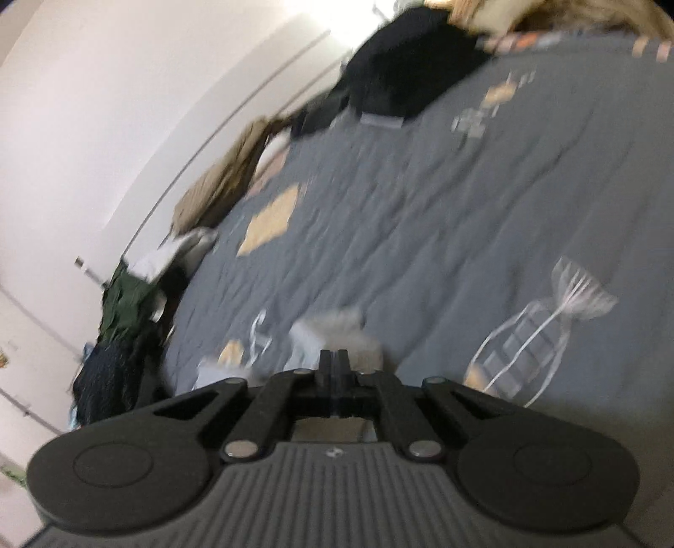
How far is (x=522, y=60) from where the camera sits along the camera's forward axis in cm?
36.2

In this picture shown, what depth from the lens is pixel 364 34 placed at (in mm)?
1289

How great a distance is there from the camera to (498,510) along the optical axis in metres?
0.037

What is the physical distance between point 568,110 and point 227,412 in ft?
1.287

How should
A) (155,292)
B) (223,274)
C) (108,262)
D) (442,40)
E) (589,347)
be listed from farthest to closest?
(108,262)
(155,292)
(223,274)
(442,40)
(589,347)

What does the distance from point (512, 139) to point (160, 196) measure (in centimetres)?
169.2

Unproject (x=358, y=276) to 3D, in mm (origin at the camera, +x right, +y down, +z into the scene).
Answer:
(26, -6, 324)

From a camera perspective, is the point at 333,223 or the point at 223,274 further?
the point at 223,274

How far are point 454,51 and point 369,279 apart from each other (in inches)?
19.24

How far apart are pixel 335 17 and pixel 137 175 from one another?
4.524ft

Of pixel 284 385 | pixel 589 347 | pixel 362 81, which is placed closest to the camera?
pixel 284 385

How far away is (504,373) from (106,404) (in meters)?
0.664

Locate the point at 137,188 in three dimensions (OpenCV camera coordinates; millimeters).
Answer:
(-1085, -518, 1432)

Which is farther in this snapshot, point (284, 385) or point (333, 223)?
point (333, 223)

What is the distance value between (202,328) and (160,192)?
1249mm

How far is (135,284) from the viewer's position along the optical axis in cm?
89.0

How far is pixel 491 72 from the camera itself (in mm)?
409

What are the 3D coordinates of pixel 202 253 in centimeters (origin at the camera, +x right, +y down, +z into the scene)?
(-46.6, -10.4, 104.7)

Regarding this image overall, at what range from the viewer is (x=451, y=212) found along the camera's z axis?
280mm

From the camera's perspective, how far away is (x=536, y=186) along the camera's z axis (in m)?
0.217

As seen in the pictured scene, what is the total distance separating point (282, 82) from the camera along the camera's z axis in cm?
133.0

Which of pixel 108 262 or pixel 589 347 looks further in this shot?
pixel 108 262

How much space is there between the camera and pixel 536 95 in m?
0.284
